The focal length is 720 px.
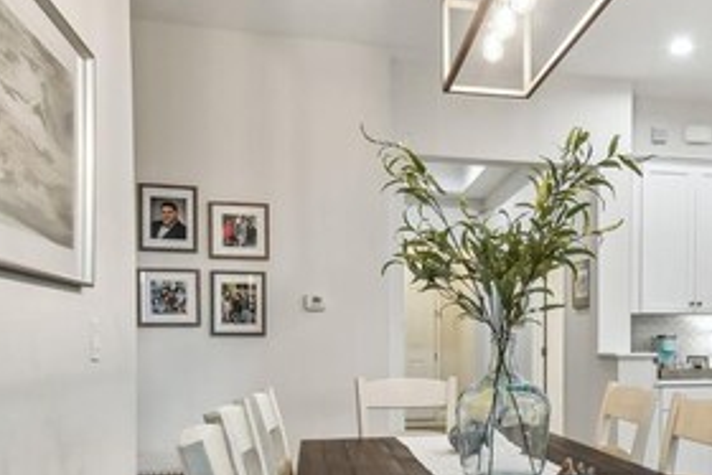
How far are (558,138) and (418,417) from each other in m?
4.67

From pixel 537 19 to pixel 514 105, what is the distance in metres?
0.82

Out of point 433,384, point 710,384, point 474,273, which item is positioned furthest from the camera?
point 710,384

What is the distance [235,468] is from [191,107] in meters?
3.25

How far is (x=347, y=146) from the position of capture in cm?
440

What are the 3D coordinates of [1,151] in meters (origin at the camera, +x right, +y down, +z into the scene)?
(-0.78, -0.18, 1.88)

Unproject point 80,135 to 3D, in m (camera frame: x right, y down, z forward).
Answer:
(-0.81, -0.29, 2.49)

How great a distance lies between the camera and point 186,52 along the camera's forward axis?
4.39 m

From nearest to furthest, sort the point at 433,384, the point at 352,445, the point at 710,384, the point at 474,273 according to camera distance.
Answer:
the point at 474,273, the point at 352,445, the point at 433,384, the point at 710,384

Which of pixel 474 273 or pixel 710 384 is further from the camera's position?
pixel 710 384

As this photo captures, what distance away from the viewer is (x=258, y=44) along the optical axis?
4.44 m

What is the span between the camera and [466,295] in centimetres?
173

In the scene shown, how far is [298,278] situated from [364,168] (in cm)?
75

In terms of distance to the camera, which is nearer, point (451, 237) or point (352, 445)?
point (451, 237)

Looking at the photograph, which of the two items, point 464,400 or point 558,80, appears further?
point 558,80

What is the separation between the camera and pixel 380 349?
4.27 m

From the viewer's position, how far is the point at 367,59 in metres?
4.49

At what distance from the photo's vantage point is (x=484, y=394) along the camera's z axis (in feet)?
5.75

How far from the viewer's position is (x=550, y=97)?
472 cm

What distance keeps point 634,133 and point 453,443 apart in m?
3.71

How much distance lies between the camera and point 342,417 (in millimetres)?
4195

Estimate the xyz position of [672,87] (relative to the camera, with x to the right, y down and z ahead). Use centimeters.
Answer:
(220, -103, 487)

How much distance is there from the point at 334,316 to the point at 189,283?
807 mm
